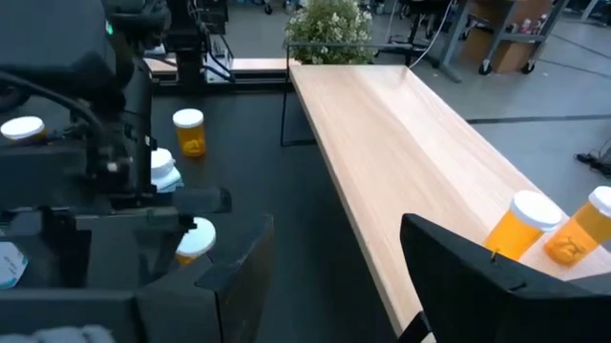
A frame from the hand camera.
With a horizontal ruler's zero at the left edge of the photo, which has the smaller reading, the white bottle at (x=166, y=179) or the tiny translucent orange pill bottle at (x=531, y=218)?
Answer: the white bottle
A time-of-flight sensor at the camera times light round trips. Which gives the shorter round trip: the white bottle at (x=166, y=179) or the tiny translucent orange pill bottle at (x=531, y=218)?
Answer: the tiny translucent orange pill bottle
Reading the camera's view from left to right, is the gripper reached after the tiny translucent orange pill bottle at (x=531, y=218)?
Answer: no
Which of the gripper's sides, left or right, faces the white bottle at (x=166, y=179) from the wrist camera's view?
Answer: left
